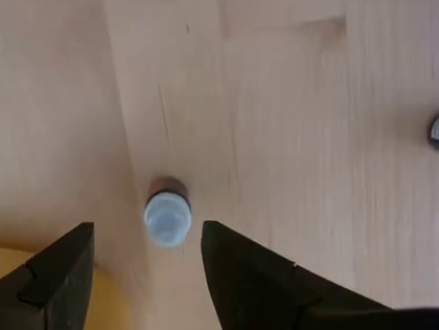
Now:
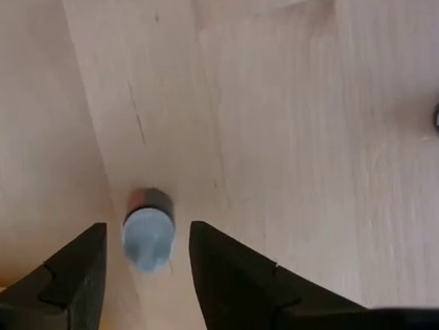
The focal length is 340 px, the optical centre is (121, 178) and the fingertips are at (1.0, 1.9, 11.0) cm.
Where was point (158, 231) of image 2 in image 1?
[176, 212]
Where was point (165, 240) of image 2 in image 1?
[183, 220]
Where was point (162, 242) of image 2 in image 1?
[179, 221]
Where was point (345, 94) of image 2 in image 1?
[350, 105]
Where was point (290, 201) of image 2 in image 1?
[294, 198]
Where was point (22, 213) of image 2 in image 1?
[50, 191]
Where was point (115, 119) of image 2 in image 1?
[143, 114]
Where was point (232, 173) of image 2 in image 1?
[244, 169]
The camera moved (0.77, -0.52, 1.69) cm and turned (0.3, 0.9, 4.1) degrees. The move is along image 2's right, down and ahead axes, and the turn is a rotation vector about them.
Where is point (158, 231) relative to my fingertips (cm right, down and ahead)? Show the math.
In image 1: (176, 212)
Lens distortion: small
Corrected for the turn = (176, 212) rotated by (-0.3, -0.9, -4.1) degrees = (173, 210)
Parallax in y = 210 - 231 = -21 px
Pixels from centre = 210 - 178 = 32 px
Depth = (focal length · move down - pixels from centre · move ahead) / parallax = (340 · (-0.52) - 32 · 1.69) / (-21) = (-176.8 - 54.08) / (-21) = -230.88 / (-21) = 11.0 cm
Right of the camera = (x - centre x) · depth / focal length = (158 - 121) · 11.0 / 340 = 1.2 cm
Down from the camera = (y - centre y) · depth / focal length = (231 - 178) · 11.0 / 340 = 1.7 cm
From the fingertips = (right, down, depth) - fingertips = (1.2, 1.7, 11.0) - (1.0, 1.9, 11.0) = (0.2, -0.2, 0.0) cm
Would the fingertips close on that exact spot? yes
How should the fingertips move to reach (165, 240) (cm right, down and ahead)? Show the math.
In image 1: (183, 220)
Lens distortion: small
Corrected for the turn = (183, 220) rotated by (-0.3, -0.9, -4.1) degrees = (180, 217)
Parallax in y = 217 - 240 = -23 px
Pixels from centre = 217 - 178 = 39 px
Depth = (focal length · move down - pixels from centre · move ahead) / parallax = (340 · (-0.52) - 39 · 1.69) / (-23) = (-176.8 - 65.91) / (-23) = -242.71 / (-23) = 10.6 cm
Right of the camera = (x - centre x) · depth / focal length = (165 - 121) · 10.6 / 340 = 1.4 cm
Down from the camera = (y - centre y) · depth / focal length = (240 - 178) · 10.6 / 340 = 1.9 cm
From the fingertips = (right, down, depth) - fingertips = (1.4, 1.9, 10.6) - (1.0, 1.9, 11.0) = (0.4, 0.0, -0.4) cm
Would the fingertips close on that exact spot? yes
